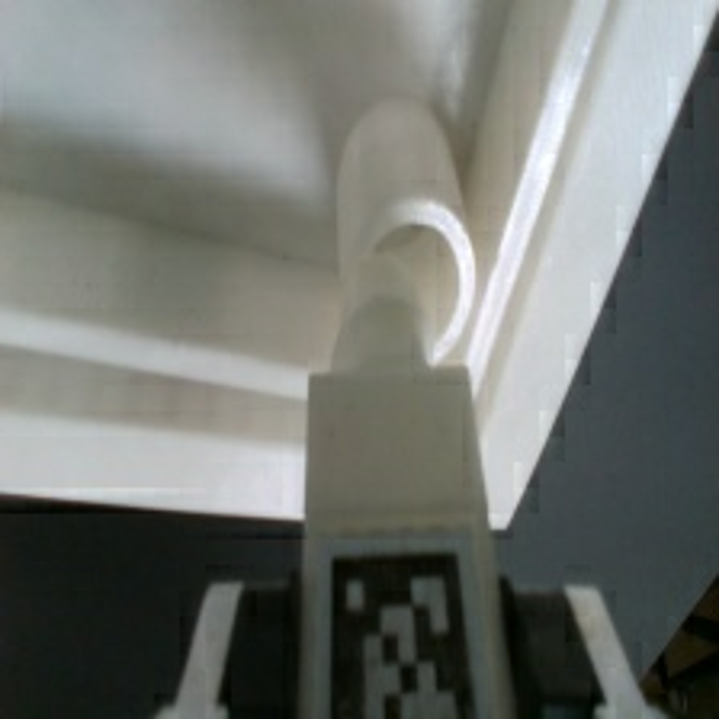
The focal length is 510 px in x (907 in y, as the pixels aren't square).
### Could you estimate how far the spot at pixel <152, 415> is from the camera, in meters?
The z-distance from the camera to the spot at pixel <152, 415> is 0.135 meters.

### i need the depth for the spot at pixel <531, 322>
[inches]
From where the picture was taken, the spot at pixel <531, 322> is about 5.2 inches away.

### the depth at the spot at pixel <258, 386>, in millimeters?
The camera is separated from the spot at pixel <258, 386> by 132 millimeters.

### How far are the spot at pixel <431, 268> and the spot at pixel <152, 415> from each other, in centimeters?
Straight-line distance, the spot at pixel <431, 268> to the spot at pixel <152, 415>: 7.7 centimeters.

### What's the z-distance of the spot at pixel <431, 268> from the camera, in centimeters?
From the viewpoint of this photo, the spot at pixel <431, 268> is 13.5 centimeters away.

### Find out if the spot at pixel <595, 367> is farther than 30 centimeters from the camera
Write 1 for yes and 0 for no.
0

